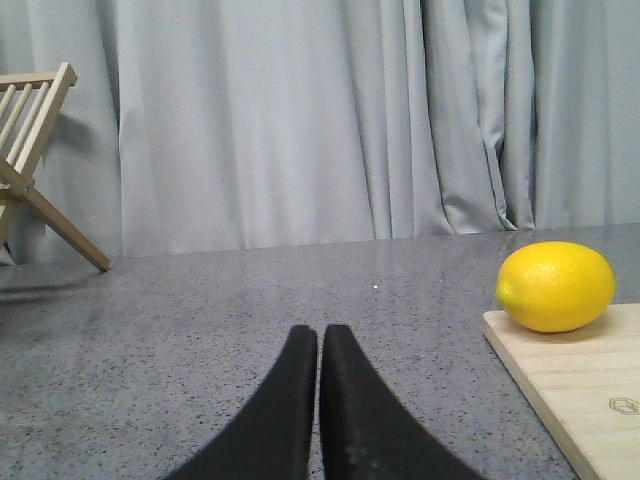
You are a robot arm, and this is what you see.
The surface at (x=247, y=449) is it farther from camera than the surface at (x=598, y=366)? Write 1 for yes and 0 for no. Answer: 0
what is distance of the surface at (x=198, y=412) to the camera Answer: About 0.332m
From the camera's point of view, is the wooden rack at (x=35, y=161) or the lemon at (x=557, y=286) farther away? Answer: The wooden rack
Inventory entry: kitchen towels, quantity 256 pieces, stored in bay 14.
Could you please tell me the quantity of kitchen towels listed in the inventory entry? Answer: 256 pieces
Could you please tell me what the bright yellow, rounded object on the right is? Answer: A lemon
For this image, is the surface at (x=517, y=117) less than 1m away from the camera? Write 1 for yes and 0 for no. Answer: 1
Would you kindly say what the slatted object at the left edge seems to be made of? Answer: Wood
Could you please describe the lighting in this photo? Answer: The scene is evenly lit with soft, fairly neutral light.
